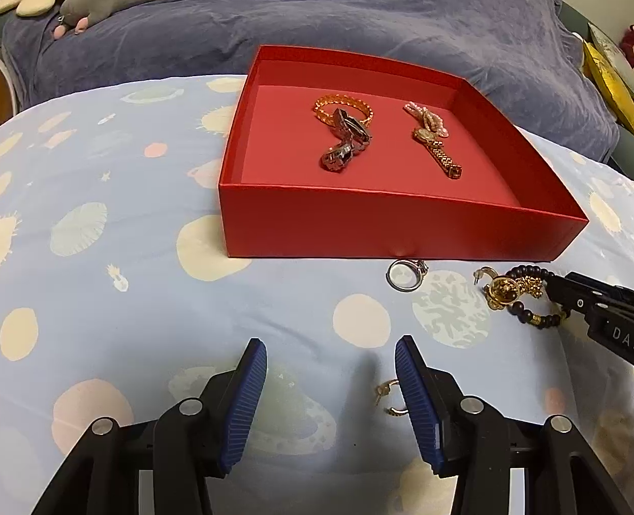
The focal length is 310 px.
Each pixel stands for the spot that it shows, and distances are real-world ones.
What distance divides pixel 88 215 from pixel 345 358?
0.19m

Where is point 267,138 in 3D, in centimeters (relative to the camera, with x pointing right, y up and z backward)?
(-4.0, 9.5, -23.7)

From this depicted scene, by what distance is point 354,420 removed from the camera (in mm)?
121

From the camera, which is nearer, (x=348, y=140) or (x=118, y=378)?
(x=118, y=378)

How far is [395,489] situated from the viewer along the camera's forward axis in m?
0.10

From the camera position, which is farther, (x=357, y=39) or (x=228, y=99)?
(x=357, y=39)

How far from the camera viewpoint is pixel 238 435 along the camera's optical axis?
0.08 m

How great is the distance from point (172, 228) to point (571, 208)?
0.904 ft

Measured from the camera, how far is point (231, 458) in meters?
0.07

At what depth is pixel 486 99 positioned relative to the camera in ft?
0.88

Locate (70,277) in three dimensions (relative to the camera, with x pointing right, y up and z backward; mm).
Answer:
(-144, -10, -142)

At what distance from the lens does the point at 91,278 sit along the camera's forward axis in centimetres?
14.4

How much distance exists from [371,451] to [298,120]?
256mm

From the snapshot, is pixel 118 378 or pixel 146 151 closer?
pixel 118 378

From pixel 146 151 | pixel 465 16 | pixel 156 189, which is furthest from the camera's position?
pixel 465 16

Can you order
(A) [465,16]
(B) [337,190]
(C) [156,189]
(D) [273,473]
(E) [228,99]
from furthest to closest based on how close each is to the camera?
(A) [465,16] > (E) [228,99] > (C) [156,189] > (B) [337,190] > (D) [273,473]

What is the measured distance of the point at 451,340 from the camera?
15.1 centimetres

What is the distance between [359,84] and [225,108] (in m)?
0.15

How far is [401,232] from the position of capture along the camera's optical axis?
16.1cm

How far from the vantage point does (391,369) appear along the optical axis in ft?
0.45

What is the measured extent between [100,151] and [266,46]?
0.622 feet

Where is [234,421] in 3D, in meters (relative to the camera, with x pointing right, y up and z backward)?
(-0.023, -0.045, -0.076)

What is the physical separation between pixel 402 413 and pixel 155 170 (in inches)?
8.59
